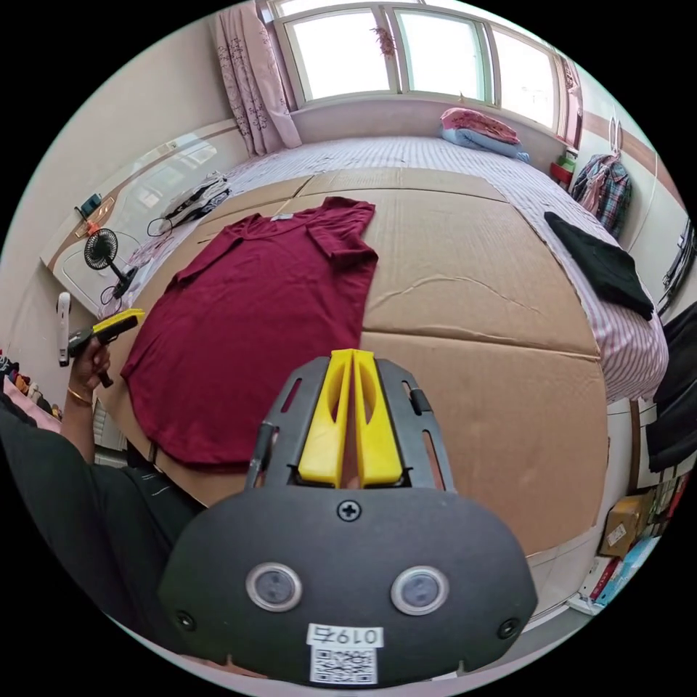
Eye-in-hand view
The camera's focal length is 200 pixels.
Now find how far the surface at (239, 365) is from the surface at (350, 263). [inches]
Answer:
12 inches
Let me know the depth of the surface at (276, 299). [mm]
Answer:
410 millimetres
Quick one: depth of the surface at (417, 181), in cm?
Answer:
68 centimetres
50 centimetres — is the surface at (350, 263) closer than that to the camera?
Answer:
yes
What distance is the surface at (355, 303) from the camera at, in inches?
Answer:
15 inches
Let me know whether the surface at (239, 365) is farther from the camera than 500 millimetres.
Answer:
no
